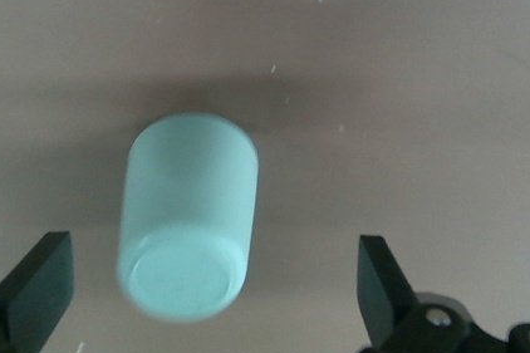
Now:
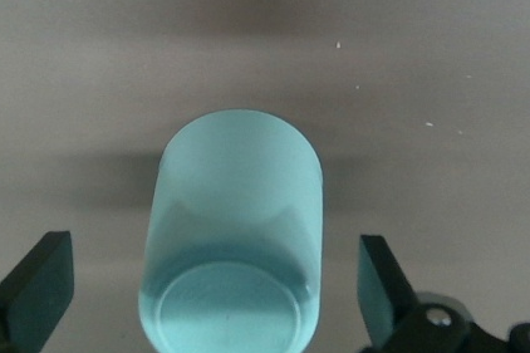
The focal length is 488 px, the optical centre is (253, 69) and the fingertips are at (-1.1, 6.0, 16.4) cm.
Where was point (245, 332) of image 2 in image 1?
[195, 286]
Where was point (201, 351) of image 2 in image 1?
[164, 297]
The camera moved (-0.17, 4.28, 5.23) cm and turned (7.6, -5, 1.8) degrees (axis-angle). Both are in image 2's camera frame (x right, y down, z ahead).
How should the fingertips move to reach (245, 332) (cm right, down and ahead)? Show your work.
In image 1: (195, 286)
Lens distortion: small
With the camera's turn undone = (195, 286) rotated by (-7.6, 5, -1.8) degrees = (244, 368)
Parallax in y = 368 - 332 = 36 px
Pixels from centre = 368 - 69 = 299 px
Depth = (focal length × move down - pixels from centre × move ahead) / parallax = (488 × 4.28 - 299 × 5.23) / 36 = (2088.64 - 1563.77) / 36 = 524.87 / 36 = 14.6 cm
Right of the camera = (x - centre x) × depth / focal length = (245 - 253) × 14.6 / 488 = -0.2 cm
Down from the camera = (y - centre y) × depth / focal length = (332 - 69) × 14.6 / 488 = 7.9 cm
From the fingertips = (right, down, depth) - fingertips = (-0.2, 7.9, 14.6) - (-1.1, 6.0, 16.4) = (0.9, 1.9, -1.8) cm
Between the fingers? no
